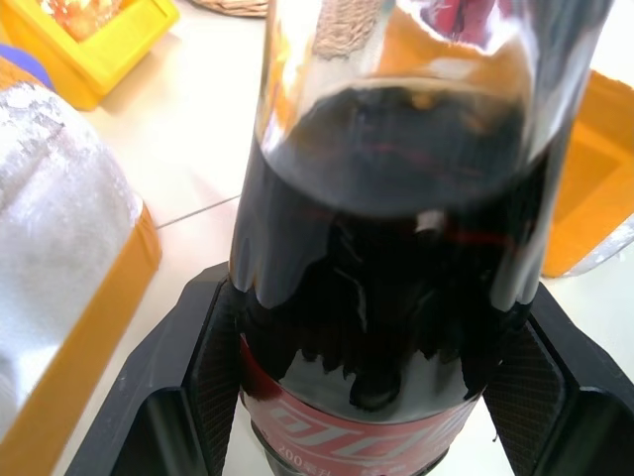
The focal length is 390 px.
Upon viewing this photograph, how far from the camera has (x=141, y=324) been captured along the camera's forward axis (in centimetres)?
18.2

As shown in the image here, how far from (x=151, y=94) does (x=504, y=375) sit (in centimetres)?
30.5

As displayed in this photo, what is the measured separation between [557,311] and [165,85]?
12.32 inches

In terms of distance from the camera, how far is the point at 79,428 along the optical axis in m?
0.151

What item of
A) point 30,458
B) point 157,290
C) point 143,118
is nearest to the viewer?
point 30,458

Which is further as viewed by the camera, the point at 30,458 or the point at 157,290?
the point at 157,290

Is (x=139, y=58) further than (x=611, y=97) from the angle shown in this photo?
Yes

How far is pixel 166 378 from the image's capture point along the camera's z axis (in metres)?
0.059

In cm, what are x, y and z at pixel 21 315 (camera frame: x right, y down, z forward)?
(-9.2, 2.4, 12.1)

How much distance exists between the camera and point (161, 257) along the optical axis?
207 millimetres

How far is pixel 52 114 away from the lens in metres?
0.135

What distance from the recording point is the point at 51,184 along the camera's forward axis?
128 mm

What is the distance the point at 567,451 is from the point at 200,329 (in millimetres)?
63

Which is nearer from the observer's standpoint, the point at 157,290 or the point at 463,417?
the point at 463,417

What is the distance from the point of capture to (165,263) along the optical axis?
204 millimetres

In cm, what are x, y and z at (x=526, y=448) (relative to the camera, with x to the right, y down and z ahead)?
(3.7, 3.6, 6.7)

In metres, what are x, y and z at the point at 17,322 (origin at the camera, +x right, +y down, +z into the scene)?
(-0.093, 0.026, 0.120)

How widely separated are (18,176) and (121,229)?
50mm

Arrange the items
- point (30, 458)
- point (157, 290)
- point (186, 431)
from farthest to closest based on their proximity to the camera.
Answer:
1. point (157, 290)
2. point (30, 458)
3. point (186, 431)

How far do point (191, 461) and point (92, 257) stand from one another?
4.33 inches

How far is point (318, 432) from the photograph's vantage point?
0.067 metres

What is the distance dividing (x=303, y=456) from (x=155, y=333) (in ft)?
0.118

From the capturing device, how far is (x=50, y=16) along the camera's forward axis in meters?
0.233
